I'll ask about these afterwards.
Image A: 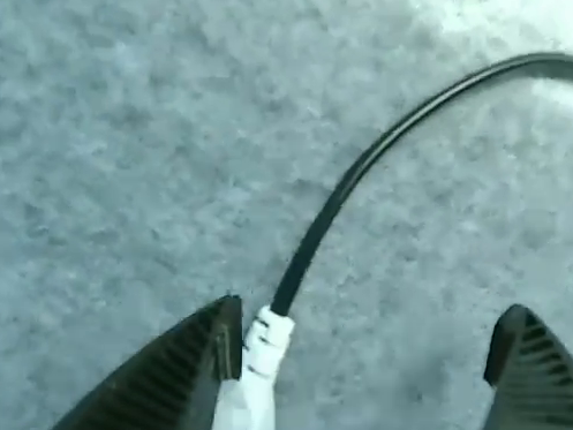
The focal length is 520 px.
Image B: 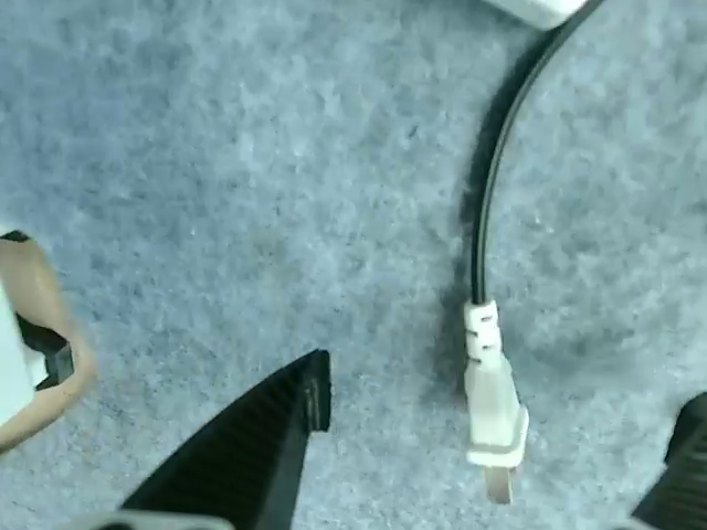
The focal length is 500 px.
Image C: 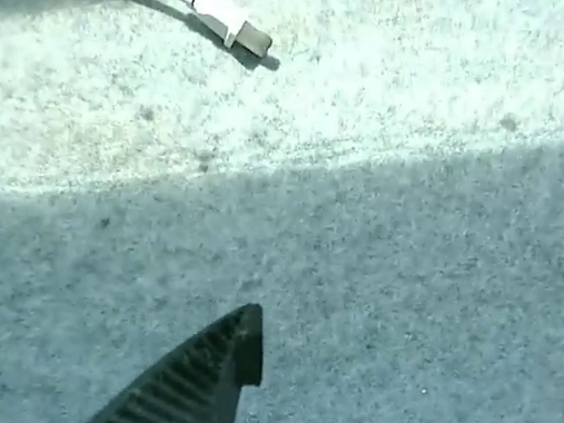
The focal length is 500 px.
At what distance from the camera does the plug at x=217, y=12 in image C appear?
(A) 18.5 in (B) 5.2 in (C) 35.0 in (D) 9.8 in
(D)
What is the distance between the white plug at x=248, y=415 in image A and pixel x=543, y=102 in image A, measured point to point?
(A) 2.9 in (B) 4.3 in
(B)
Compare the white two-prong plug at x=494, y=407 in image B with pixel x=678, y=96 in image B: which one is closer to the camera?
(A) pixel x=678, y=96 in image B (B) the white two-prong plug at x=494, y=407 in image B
(A)
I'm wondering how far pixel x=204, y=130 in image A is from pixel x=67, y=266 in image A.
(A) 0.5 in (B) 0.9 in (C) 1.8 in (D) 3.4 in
(C)
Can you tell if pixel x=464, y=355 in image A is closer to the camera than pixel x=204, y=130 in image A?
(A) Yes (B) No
(B)
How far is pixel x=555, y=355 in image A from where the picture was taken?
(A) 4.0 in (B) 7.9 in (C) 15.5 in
(A)
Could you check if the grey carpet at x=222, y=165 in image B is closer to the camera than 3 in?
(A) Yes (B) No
(B)
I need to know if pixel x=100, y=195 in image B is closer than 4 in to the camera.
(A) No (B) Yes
(A)
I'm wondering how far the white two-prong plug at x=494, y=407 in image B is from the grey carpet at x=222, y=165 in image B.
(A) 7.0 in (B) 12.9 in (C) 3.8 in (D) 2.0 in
(C)
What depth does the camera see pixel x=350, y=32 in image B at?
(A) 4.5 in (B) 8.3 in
(A)
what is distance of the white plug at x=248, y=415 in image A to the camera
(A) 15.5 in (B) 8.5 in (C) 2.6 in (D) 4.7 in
(D)
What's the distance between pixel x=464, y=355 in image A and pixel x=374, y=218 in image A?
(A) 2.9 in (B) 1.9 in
(B)
